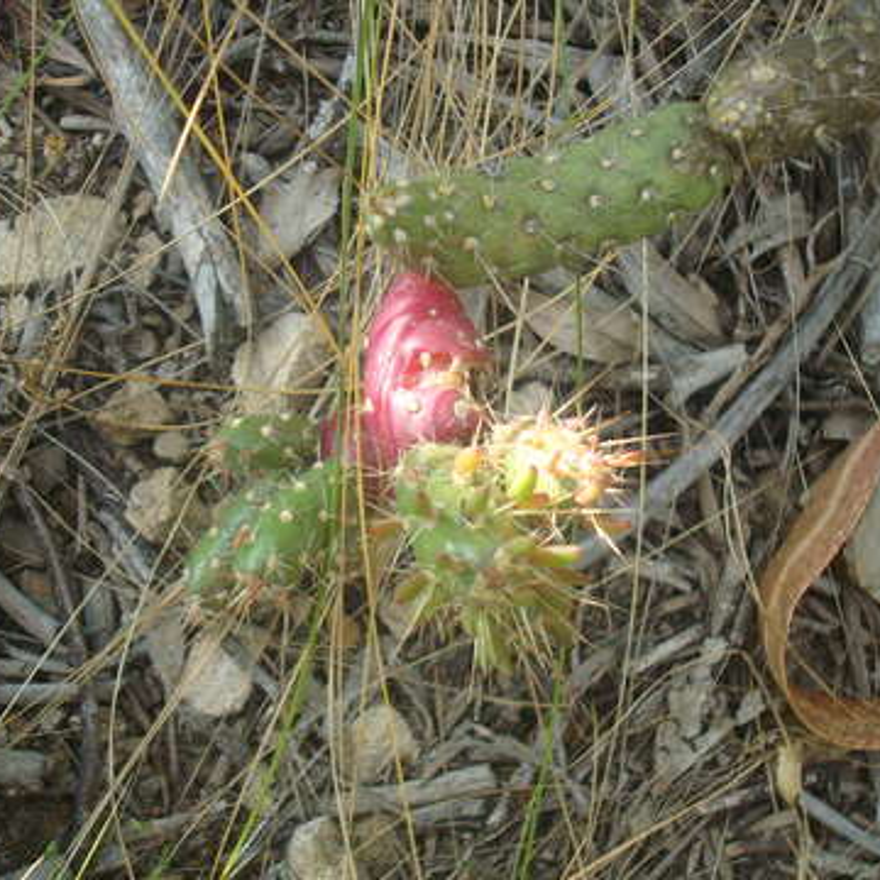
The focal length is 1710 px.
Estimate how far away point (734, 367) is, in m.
0.52
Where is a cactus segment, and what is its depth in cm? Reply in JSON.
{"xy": [553, 201], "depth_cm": 44.9}
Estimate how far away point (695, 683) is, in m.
0.51
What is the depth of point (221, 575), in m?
0.45
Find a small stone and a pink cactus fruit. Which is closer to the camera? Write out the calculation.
Small stone: pixel (37, 243), depth ≈ 52.9 cm
Pink cactus fruit: pixel (419, 370), depth ≈ 44.4 cm
Comparison: 44.4 < 52.9
Closer to the camera: pink cactus fruit
